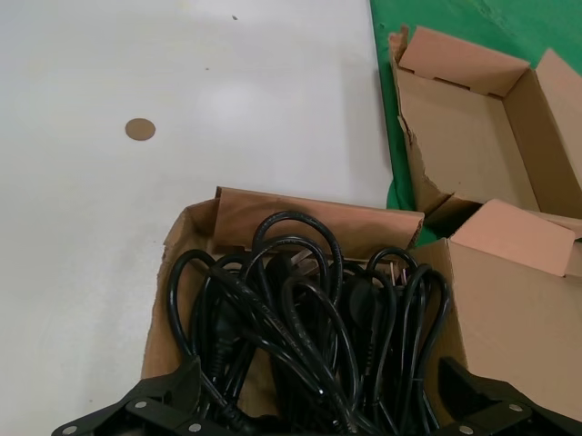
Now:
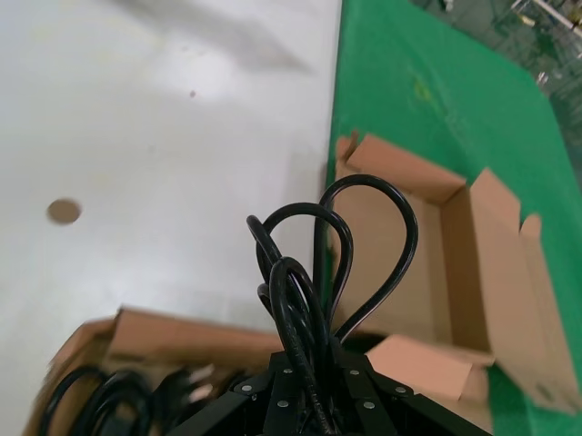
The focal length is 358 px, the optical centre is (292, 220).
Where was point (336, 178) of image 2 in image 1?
[394, 75]
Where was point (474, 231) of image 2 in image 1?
[549, 108]
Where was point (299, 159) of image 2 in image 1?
[350, 67]
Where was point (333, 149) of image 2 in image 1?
[384, 52]
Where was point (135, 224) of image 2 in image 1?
[208, 136]
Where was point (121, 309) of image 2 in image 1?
[219, 190]
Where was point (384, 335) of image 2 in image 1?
[481, 202]
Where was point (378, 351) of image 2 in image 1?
[477, 219]
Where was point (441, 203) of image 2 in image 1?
[503, 95]
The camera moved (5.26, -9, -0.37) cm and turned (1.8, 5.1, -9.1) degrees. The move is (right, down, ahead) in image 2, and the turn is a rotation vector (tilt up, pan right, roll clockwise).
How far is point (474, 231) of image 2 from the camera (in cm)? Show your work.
Match in image 1: (549, 108)
Lens distortion: small
Corrected for the turn = (549, 108) rotated by (-1.8, -5.1, 9.1) degrees = (514, 163)
Shift in y = 163 - 231 = -68 px
Pixels from centre = 163 - 220 = -57 px
Depth = (focal length * move down - pixels from centre * move ahead) / shift = (358 * (-9) - (-57) * (-0.37)) / (-68) = (-3222 - 21.09) / (-68) = -3243.09 / (-68) = 47.7 cm
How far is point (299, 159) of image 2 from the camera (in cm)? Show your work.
Match in image 1: (350, 67)
Lens distortion: small
Corrected for the turn = (350, 67) rotated by (-1.8, -5.1, 9.1) degrees = (339, 90)
Shift in y = 90 - 159 = -69 px
Pixels from centre = 90 - 220 = -130 px
Depth = (focal length * move down - pixels from centre * move ahead) / shift = (358 * (-9) - (-130) * (-0.37)) / (-69) = (-3222 - 48.1) / (-69) = -3270.1 / (-69) = 47.4 cm
